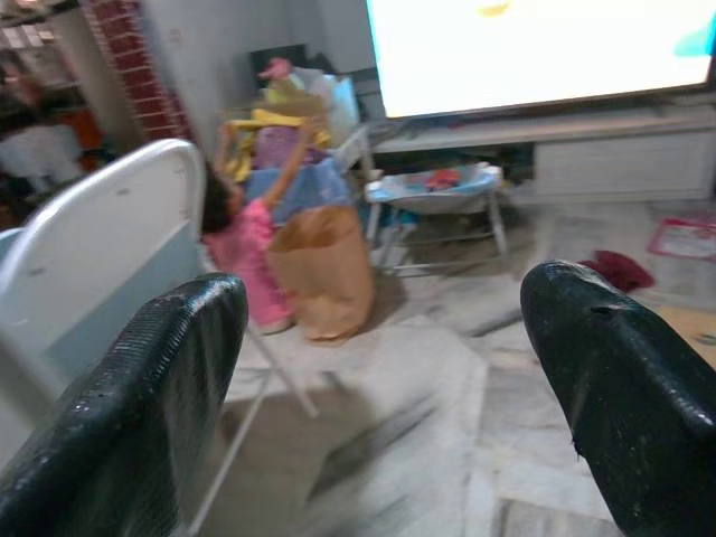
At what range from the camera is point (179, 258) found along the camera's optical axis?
820mm

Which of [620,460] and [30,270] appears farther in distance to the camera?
[30,270]

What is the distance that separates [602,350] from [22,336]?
0.582 m

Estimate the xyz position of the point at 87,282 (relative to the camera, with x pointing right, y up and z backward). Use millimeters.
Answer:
(-347, -18, -571)

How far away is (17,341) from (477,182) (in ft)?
3.630

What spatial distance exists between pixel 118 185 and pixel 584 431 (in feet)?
2.024

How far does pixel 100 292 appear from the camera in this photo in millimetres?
610

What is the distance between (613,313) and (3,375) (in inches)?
23.97

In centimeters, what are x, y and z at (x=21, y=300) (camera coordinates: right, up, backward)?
(-35.5, -3.4, -47.1)

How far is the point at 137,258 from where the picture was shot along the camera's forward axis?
687mm

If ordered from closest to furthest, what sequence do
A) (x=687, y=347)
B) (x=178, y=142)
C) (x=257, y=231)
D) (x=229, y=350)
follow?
1. (x=687, y=347)
2. (x=229, y=350)
3. (x=178, y=142)
4. (x=257, y=231)

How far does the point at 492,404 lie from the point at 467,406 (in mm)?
58

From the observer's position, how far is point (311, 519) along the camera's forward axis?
0.896 metres

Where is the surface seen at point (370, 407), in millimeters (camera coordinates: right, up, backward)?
(21, -338, -1101)

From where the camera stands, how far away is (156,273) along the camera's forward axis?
76.4 cm

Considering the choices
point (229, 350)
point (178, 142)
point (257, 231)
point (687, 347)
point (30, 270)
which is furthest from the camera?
point (257, 231)

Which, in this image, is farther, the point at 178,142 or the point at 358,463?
the point at 358,463

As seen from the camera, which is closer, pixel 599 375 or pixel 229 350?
pixel 599 375

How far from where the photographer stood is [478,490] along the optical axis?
2.902ft

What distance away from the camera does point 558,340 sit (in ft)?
0.279

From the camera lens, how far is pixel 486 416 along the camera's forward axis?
101.4cm

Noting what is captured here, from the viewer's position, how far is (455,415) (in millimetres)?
1032

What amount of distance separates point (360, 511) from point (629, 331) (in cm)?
94.9
